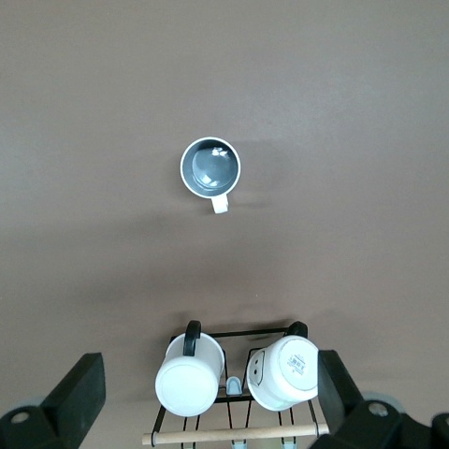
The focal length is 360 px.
**Question:** If the hand keeps moving straight where it points, how far until the fingertips are level with the cup near x=188, y=378?
**Answer:** 30.1 cm

**Question:** Which horizontal and vertical shift centers the end effector on the cup near x=188, y=378?
**Answer:** left by 4.9 cm / down by 18.0 cm

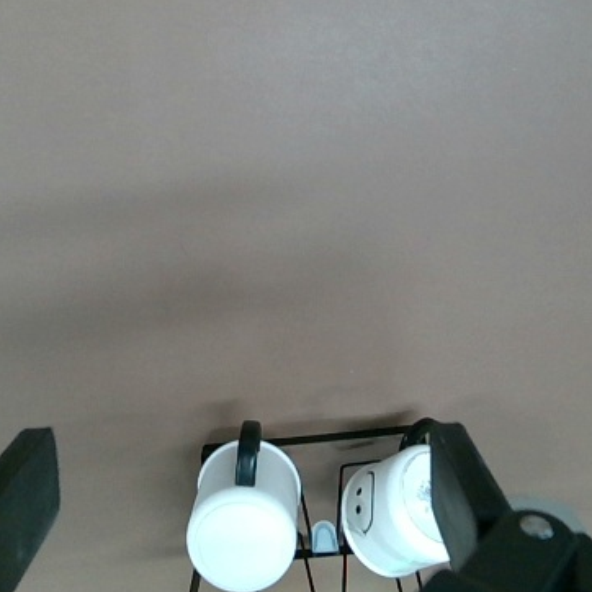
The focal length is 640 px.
**Question:** If the hand keeps moving straight where it points, how far until the fingertips are level with the cup near x=241, y=537?
**Answer:** 29.5 cm

**Question:** Which horizontal and vertical shift centers the end effector on the cup near x=241, y=537?
**Answer:** left by 2.2 cm / down by 23.1 cm

